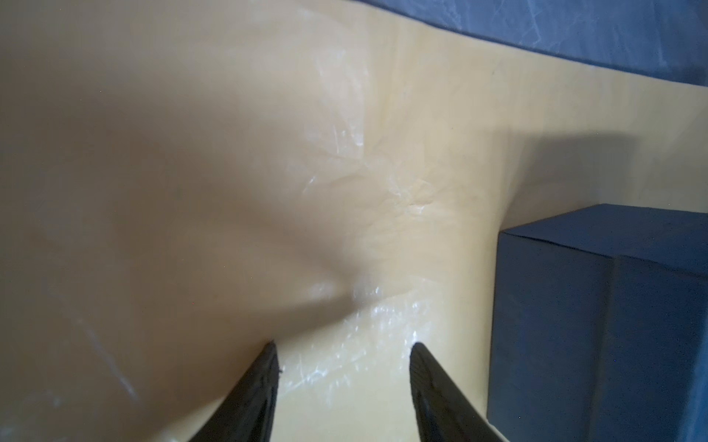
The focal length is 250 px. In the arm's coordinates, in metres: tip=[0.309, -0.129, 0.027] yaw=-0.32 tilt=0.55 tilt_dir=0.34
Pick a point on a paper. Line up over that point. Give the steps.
Paper: at (229, 172)
Where the gripper would land: (333, 337)
Gap right in the image ≈ -0.036 m
Gap up in the image ≈ 0.065 m
Image right, in the arm's axes = (cos(yaw), sin(yaw)) = (cos(-0.32), sin(-0.32)) = (0.949, -0.315)
Image up, in the arm's axes = (-sin(yaw), cos(yaw)) = (0.315, 0.949)
Move = gap right × image right + gap up × image up = -0.036 × (0.949, -0.315) + 0.065 × (0.315, 0.949) = (-0.014, 0.073) m
Target = tip + move = (0.309, -0.129) + (-0.014, 0.073) = (0.295, -0.056) m
Distance to move = √((-0.014)² + 0.073²) = 0.074 m
Already lined up (within 0.02 m)? 0.074 ≥ 0.02, so no
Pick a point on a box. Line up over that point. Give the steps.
Box: at (594, 325)
Where the gripper would land: (333, 337)
Gap right in the image ≈ 0.104 m
Gap up in the image ≈ 0.004 m
Image right, in the arm's axes = (cos(yaw), sin(yaw)) = (cos(-0.32), sin(-0.32)) = (0.949, -0.315)
Image up, in the arm's axes = (-sin(yaw), cos(yaw)) = (0.315, 0.949)
Move = gap right × image right + gap up × image up = 0.104 × (0.949, -0.315) + 0.004 × (0.315, 0.949) = (0.100, -0.029) m
Target = tip + move = (0.309, -0.129) + (0.100, -0.029) = (0.409, -0.158) m
Distance to move = √(0.100² + (-0.029)²) = 0.104 m
Already lined up (within 0.02 m)? 0.104 ≥ 0.02, so no
